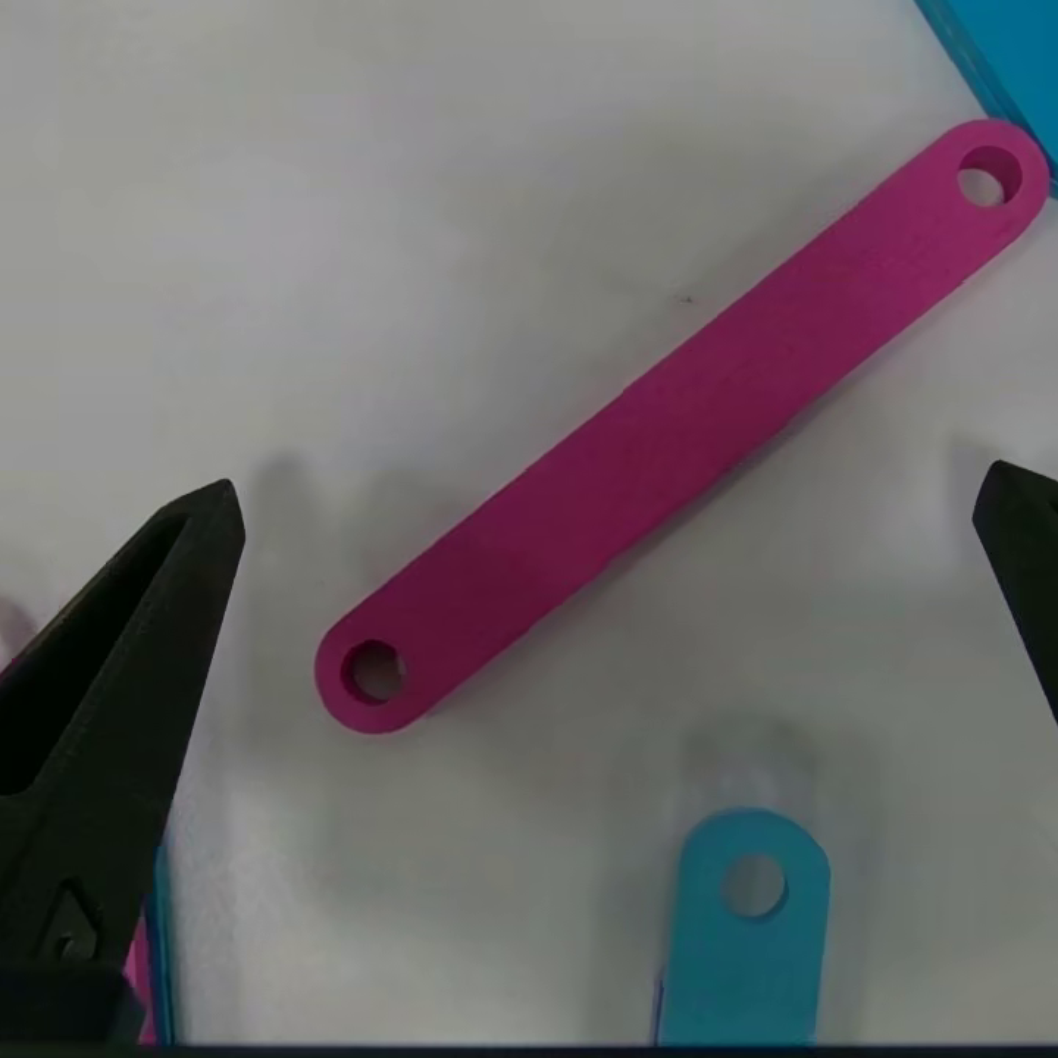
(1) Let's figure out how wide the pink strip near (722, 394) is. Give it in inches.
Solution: 0.7
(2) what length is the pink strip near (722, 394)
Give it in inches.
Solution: 5.0
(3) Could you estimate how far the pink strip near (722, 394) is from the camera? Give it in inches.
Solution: 5.3
